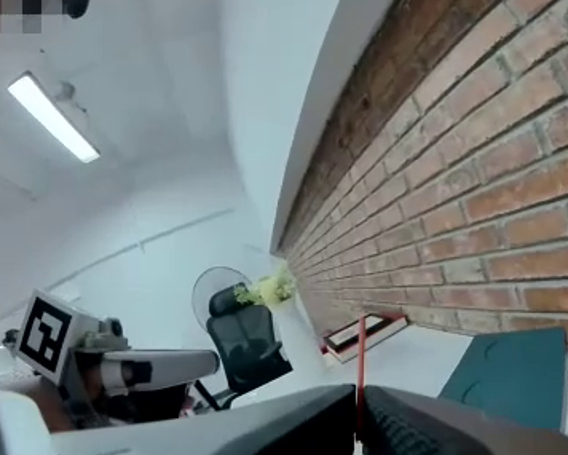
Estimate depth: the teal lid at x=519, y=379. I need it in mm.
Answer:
147 mm.
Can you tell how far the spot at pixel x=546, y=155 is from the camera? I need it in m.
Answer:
0.193 m.
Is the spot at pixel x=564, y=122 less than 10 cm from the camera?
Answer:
No.
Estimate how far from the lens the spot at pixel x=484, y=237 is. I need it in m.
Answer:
0.324 m.
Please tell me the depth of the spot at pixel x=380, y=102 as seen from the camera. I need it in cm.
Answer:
51.9 cm.
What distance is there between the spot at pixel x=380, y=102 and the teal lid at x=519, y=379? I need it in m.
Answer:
0.601 m.
